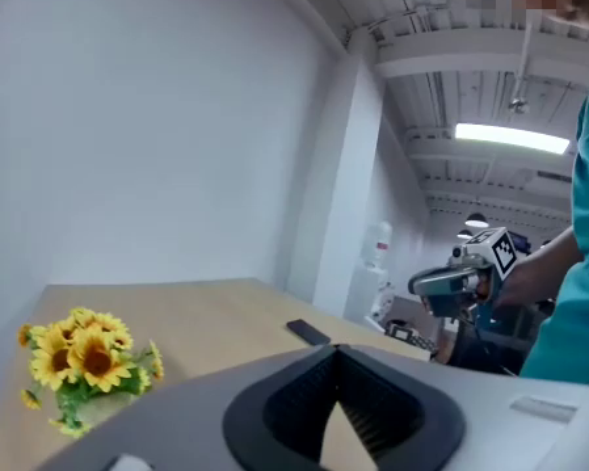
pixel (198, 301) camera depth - 713 mm.
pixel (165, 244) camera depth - 812 mm.
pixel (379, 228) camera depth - 1743 mm.
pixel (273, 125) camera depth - 1095 mm.
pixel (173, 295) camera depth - 707 mm.
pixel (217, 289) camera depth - 867 mm.
